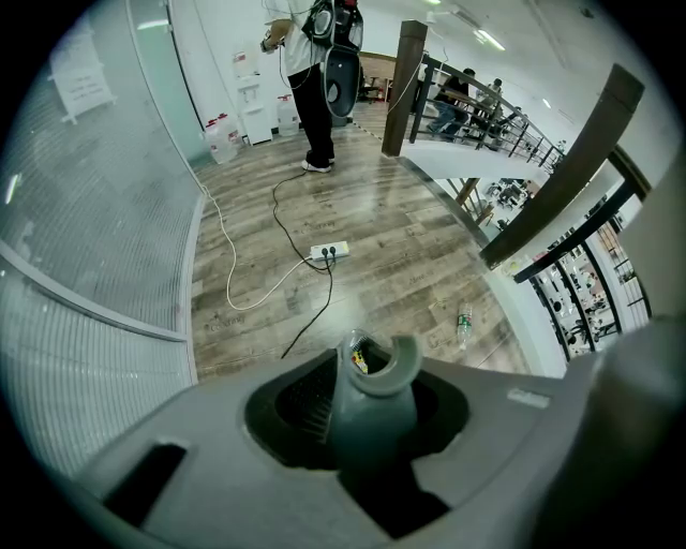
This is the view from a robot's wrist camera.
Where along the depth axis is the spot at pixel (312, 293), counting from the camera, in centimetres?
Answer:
82.0 cm
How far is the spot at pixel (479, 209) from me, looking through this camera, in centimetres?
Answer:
389.2 cm
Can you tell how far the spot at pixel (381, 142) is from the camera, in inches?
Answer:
68.6 in
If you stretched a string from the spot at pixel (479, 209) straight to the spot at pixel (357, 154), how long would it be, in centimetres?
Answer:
458.4 cm
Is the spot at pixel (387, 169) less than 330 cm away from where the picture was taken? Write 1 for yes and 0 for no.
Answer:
1
